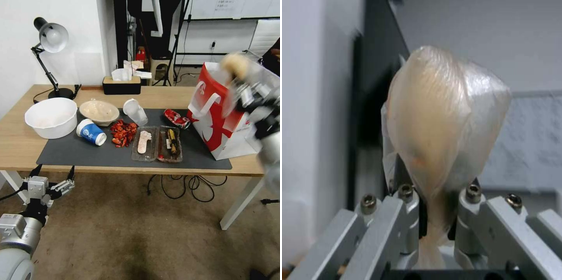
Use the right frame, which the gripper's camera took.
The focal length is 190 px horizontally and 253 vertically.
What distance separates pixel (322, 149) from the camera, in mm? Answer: 752 millimetres, roughly.
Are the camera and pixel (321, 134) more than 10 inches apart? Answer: yes
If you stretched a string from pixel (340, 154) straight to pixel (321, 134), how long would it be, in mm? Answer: Just about 118 millimetres.
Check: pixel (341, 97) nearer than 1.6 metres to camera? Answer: yes
